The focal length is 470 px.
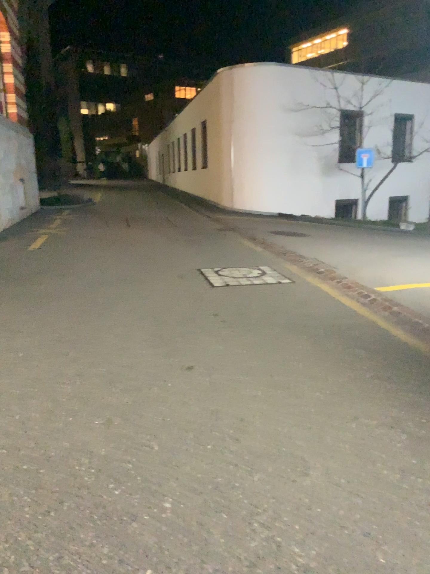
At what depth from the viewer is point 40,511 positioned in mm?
2037

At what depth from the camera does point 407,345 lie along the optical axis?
4.02 meters

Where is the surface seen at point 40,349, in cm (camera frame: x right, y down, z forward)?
(-138, 55, 378)

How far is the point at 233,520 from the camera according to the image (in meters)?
2.01

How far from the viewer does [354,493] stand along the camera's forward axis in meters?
2.19

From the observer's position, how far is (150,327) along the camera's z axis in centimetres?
430

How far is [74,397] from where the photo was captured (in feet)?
9.94

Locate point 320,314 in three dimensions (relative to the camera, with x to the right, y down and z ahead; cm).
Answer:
(106, 33, 472)

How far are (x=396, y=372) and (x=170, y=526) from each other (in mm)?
2182

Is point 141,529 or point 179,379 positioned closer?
point 141,529

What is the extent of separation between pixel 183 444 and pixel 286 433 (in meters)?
0.58

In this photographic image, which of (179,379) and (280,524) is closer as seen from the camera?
(280,524)

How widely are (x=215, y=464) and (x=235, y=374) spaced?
1.06m

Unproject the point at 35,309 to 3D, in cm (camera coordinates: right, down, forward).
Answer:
(-176, 28, 468)

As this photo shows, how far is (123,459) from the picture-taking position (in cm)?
240

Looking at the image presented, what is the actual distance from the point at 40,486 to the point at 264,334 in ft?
7.87

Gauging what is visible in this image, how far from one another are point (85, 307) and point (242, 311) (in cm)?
158

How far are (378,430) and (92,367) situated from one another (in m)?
2.00

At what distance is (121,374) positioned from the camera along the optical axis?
3.37 m

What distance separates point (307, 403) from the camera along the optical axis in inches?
118
